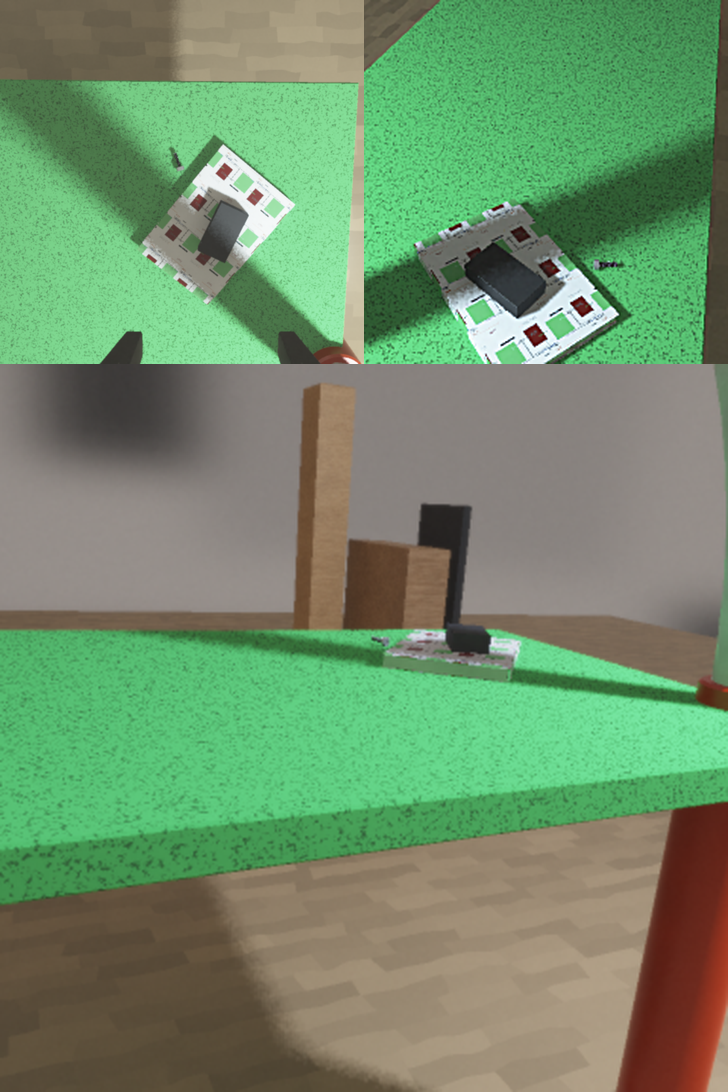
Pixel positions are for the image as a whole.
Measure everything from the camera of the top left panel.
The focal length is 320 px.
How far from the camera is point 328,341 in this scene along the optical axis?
45.9 centimetres

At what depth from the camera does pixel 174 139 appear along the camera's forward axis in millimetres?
444

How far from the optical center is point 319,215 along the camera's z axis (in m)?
0.438

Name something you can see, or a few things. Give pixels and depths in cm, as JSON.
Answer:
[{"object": "block", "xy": [223, 231], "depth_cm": 41.8}, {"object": "book", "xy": [196, 215], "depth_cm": 43.9}, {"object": "bolt", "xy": [178, 164], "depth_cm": 44.0}]

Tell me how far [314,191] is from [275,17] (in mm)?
758

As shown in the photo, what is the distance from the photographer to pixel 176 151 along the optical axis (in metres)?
0.446

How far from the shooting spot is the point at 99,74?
40.93 inches

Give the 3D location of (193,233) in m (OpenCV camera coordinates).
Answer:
(0.017, 0.071, 0.443)

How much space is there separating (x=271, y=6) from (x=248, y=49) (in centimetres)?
14.8

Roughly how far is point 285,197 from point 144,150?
0.676 feet

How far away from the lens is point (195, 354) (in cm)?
48.0

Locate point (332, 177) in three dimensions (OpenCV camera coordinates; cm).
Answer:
(21.2, -0.7, 43.0)

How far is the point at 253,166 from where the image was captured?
438mm

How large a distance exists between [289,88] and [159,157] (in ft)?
0.666

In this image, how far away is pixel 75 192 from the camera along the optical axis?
465 mm
